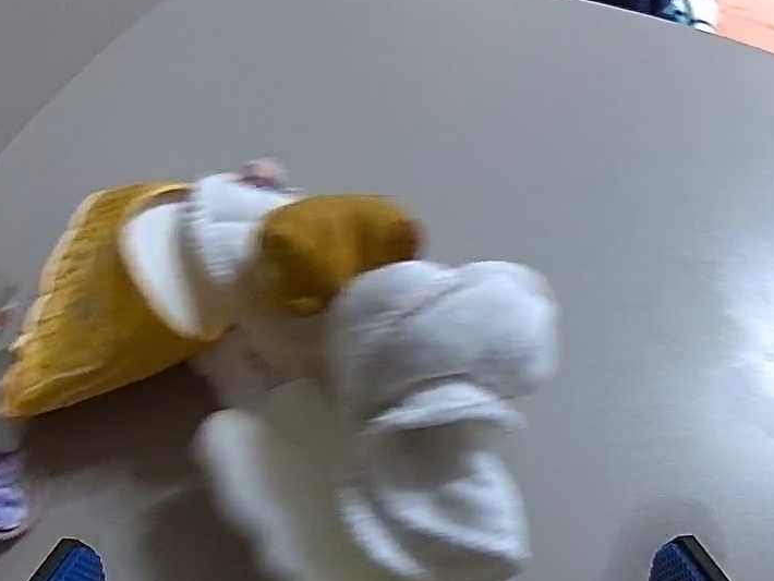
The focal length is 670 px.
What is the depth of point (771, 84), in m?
0.331
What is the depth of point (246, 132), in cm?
30.6
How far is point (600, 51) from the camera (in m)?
0.343
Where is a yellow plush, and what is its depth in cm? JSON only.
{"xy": [314, 242], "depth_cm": 17.2}
